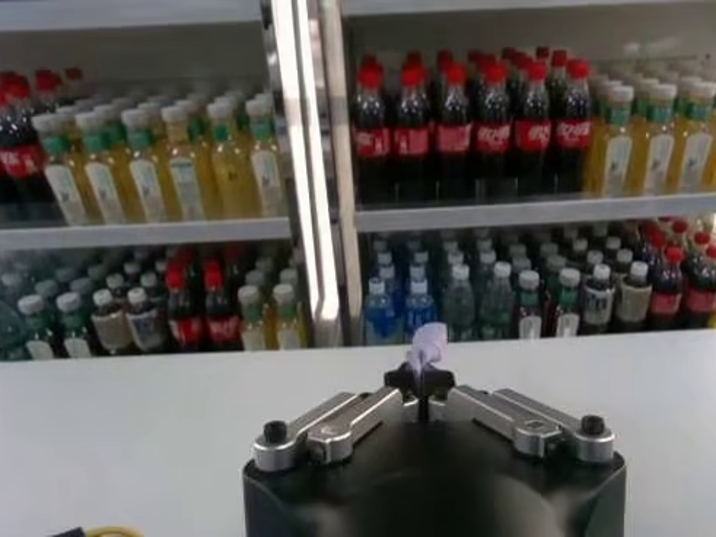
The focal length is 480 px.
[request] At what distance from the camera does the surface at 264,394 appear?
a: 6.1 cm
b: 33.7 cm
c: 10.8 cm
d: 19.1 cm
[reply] b: 33.7 cm
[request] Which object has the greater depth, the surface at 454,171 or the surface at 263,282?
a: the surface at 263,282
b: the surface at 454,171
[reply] a: the surface at 263,282
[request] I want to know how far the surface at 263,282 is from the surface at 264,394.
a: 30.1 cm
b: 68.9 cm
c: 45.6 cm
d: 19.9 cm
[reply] b: 68.9 cm
